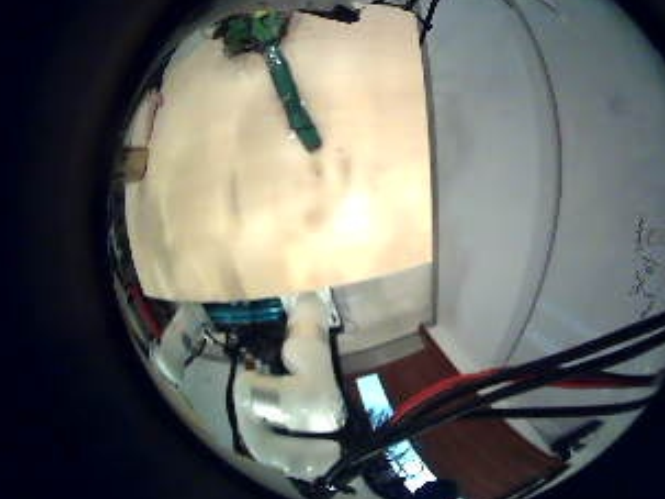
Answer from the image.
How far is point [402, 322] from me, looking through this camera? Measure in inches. That's 53.2 in.
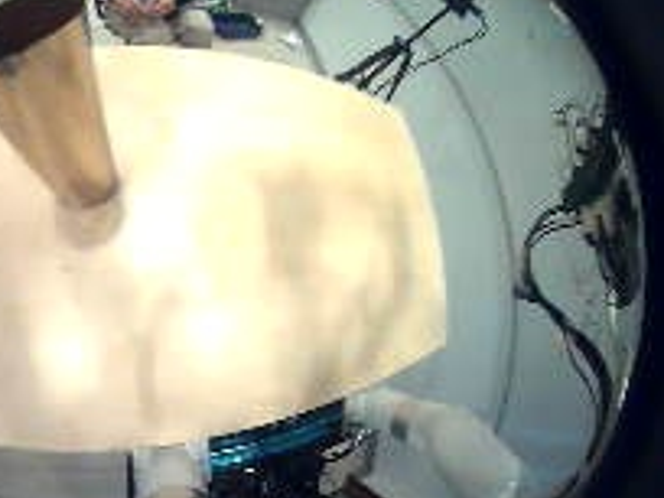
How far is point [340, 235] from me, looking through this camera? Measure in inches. That's 20.8 in.
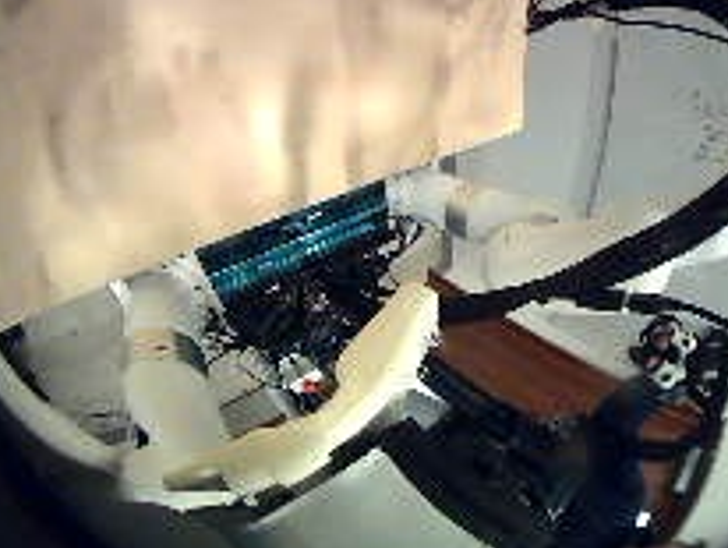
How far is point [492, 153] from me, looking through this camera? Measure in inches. That's 43.6 in.
